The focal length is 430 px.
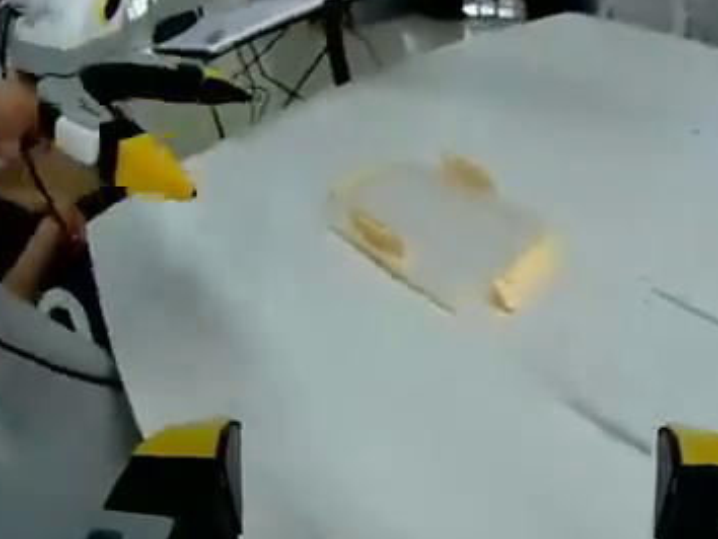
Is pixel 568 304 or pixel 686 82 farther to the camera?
pixel 686 82

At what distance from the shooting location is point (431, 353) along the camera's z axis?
25.2 cm

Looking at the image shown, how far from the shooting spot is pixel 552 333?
0.241 metres

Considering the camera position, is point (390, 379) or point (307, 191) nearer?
point (390, 379)

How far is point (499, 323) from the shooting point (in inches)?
10.10

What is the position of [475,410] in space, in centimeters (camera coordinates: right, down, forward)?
(6.1, 7.7, 21.8)

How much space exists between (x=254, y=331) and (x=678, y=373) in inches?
10.89

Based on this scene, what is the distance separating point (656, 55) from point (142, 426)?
36.92 inches

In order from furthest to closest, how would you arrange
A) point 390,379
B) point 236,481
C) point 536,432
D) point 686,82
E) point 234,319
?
point 686,82, point 234,319, point 390,379, point 536,432, point 236,481

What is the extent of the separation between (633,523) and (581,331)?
12.4cm

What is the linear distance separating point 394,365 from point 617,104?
0.456 m

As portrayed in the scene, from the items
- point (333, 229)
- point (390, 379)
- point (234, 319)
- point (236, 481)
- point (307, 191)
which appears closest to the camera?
point (236, 481)

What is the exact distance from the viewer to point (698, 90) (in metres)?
0.465

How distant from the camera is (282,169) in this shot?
0.466m

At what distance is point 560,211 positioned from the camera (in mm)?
320

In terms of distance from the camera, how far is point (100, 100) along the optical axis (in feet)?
0.835

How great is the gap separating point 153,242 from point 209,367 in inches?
7.95

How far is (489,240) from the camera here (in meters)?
0.313

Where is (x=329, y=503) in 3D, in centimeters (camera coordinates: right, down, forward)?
(-2.0, 11.9, 19.7)

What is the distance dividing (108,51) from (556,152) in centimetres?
41.1

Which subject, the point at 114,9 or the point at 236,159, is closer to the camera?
the point at 114,9

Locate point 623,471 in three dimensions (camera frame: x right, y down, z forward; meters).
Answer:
(0.126, 0.105, 0.168)

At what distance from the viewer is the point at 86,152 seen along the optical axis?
7.75 inches
